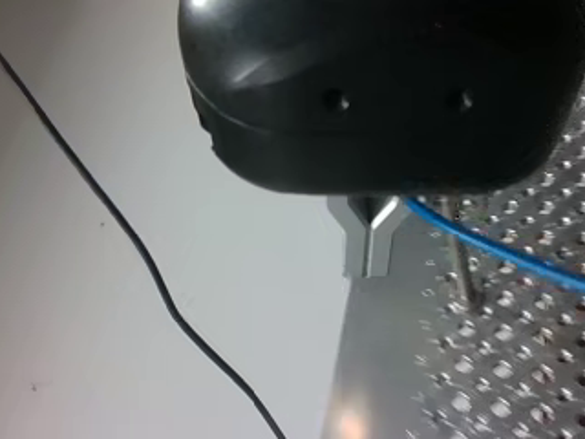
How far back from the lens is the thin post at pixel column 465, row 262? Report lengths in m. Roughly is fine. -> 0.28 m
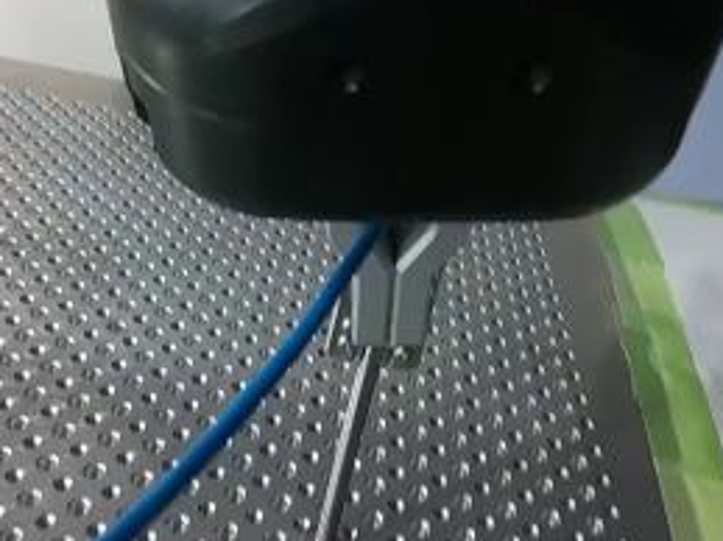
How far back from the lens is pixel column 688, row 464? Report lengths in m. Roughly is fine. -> 0.43 m
